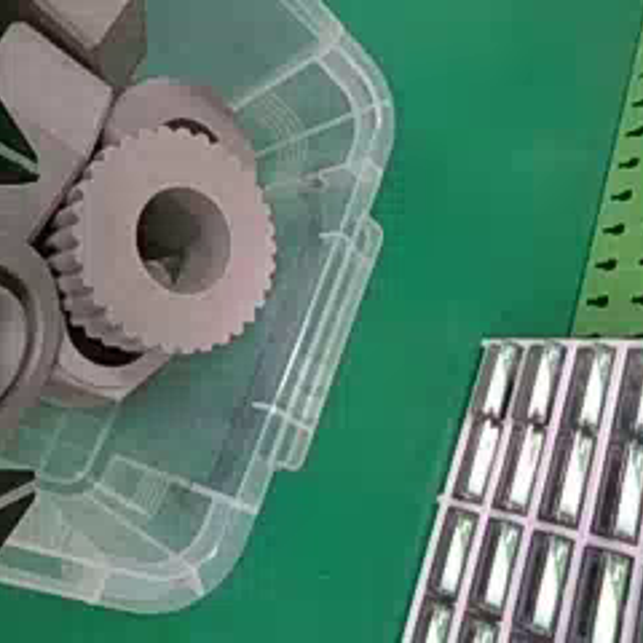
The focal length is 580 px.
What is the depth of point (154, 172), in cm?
26.8
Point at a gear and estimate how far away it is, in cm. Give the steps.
Pixel: (167, 212)
Opposite edges: (46, 241), (274, 241)
Apparent span = 274 - 46 = 228 px
Actual span ≈ 11.1 cm
Depth = focal length * actual span / apparent span = 580 * 11.1 / 228 = 28.2 cm
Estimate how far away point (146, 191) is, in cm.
26.6
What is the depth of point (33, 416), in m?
0.331
